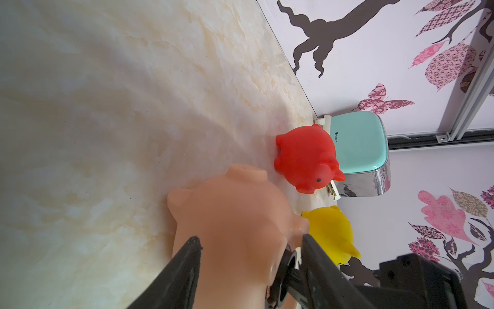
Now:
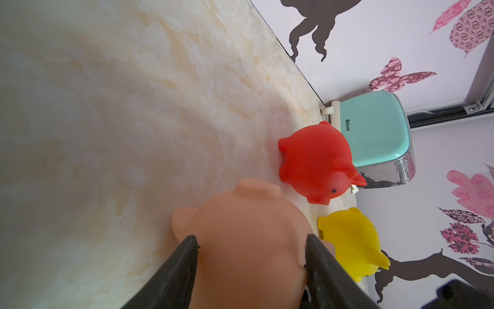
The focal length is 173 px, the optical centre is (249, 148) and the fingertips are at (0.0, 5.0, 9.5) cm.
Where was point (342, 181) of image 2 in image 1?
[326, 172]
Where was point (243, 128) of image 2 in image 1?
[249, 118]
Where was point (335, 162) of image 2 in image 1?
[321, 156]
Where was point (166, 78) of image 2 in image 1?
[199, 64]
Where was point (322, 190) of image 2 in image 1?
[308, 179]
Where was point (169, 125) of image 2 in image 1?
[197, 100]
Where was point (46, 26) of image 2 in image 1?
[130, 11]
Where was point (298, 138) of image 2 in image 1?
[292, 134]
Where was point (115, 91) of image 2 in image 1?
[165, 65]
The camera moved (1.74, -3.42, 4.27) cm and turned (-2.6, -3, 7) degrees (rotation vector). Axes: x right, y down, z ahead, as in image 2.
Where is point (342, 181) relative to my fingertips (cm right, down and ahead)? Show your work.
Same point in image 1: (326, 172)
Lens distortion: small
Corrected for the turn = (326, 172) rotated by (2.6, 3, -7) degrees = (339, 154)
Disparity in y = 154 - 181 = -27 px
Pixels from centre = 154 - 148 = 6 px
Depth = (focal length * move down - pixels from centre * move ahead) / disparity = (173 * (-3.42) - 6 * 4.27) / (-27) = (-591.66 - 25.62) / (-27) = -617.28 / (-27) = 22.9 cm
Right of the camera ≈ 12.3 cm
Down from the camera ≈ 4.1 cm
From the fingertips = (right, down, depth) - fingertips = (12.3, 4.1, 22.9) - (0.0, 5.0, 9.5) = (12.3, -0.9, 13.4) cm
Between the fingers? no
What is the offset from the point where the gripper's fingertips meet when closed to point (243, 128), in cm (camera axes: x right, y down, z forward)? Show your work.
Same point in image 1: (249, 118)
Lens distortion: small
Corrected for the turn = (249, 118) rotated by (2.6, 3, -7) degrees = (254, 110)
Disparity in y = 110 - 128 = -18 px
Pixels from centre = 110 - 148 = -38 px
Depth = (focal length * move down - pixels from centre * move ahead) / disparity = (173 * (-3.42) - (-38) * 4.27) / (-18) = (-591.66 - (-162.26)) / (-18) = -429.4 / (-18) = 23.9 cm
Right of the camera ≈ -0.8 cm
Down from the camera ≈ -2.6 cm
From the fingertips = (right, down, depth) - fingertips = (-0.8, -2.6, 23.9) - (0.0, 5.0, 9.5) = (-0.8, -7.6, 14.4) cm
Between the fingers? no
